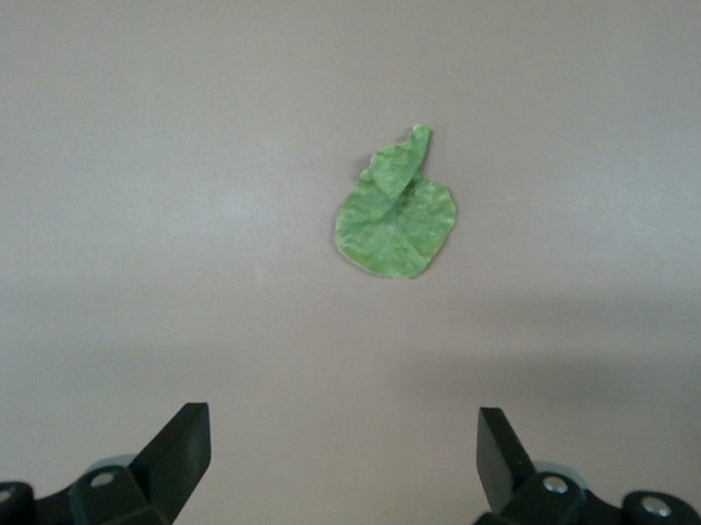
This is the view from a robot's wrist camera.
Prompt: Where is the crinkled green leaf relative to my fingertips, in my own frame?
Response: 1.3 inches right, 3.0 inches up, 11.1 inches forward

